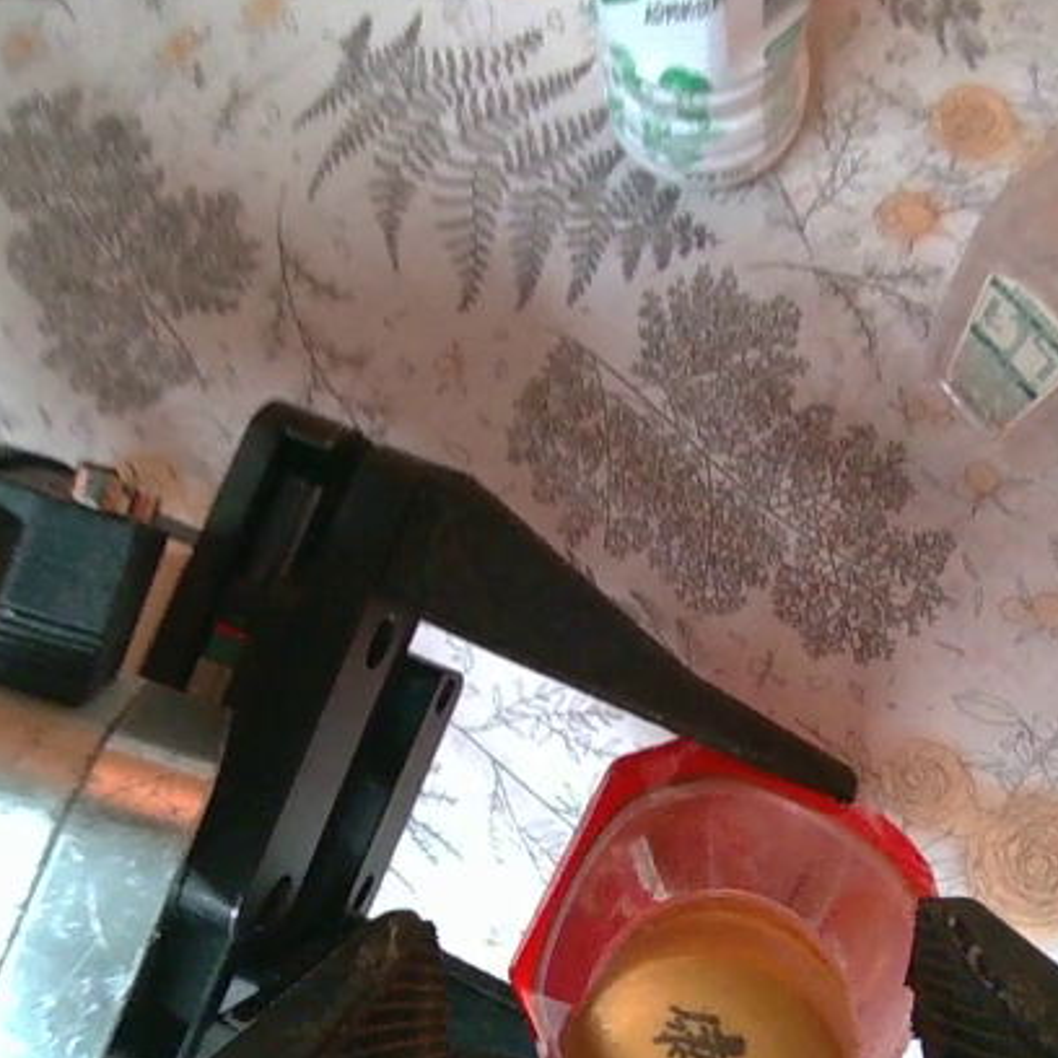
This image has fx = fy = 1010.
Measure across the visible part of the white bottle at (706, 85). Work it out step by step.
Physical span ≈ 6.2 cm
Edges: (608, 85), (807, 85)
Apparent span = 807 − 608 = 199 px
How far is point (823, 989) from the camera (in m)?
0.10
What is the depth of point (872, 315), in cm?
33.4
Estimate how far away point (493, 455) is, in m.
0.34
